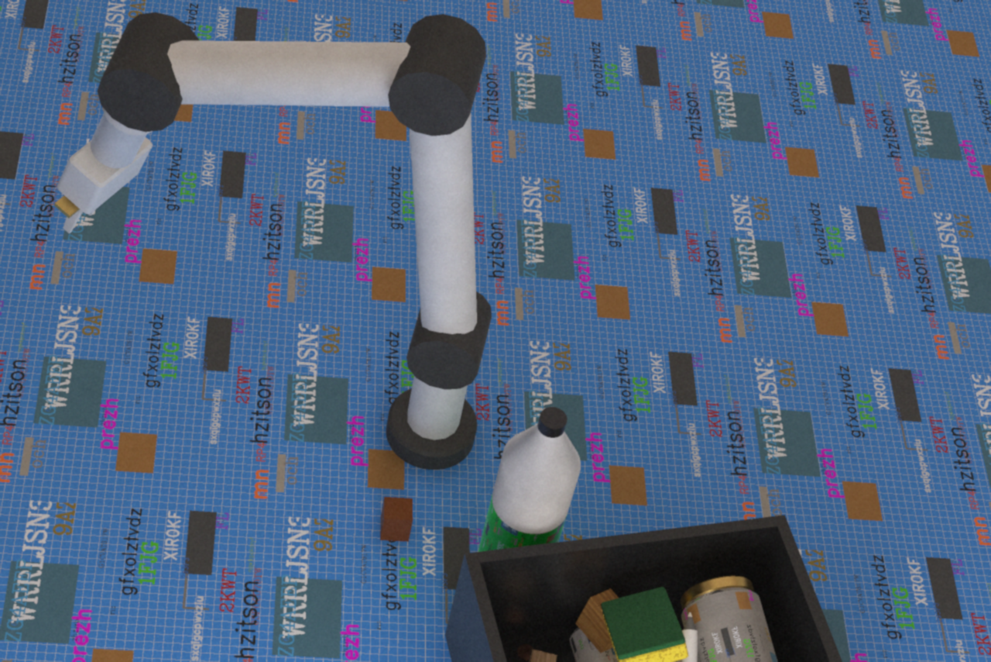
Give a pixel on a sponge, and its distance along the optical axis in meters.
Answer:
[644, 628], 2.109 meters

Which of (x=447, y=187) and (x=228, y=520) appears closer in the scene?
(x=447, y=187)

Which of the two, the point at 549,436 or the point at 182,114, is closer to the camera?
the point at 549,436

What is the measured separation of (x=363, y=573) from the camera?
2304mm

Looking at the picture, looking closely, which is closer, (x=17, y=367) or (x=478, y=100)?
(x=17, y=367)

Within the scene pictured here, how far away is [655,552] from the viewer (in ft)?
7.236

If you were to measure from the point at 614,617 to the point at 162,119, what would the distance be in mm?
723

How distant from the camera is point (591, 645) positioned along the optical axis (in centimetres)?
222.4

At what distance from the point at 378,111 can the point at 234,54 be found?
2.689 feet

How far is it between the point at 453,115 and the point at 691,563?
614 mm

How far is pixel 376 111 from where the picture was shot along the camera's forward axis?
2.813 meters

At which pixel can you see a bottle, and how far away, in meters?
(533, 486), 2.126 meters

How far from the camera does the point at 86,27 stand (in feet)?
9.307

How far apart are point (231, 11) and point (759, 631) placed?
1.305m

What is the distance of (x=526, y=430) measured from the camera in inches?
84.19

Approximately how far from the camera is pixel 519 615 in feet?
7.364

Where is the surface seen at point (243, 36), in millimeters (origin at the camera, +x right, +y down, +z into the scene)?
(-371, -432, 2873)

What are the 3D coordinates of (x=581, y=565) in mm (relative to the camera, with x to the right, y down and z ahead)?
(96, 263, 2189)

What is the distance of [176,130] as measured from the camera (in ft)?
8.954
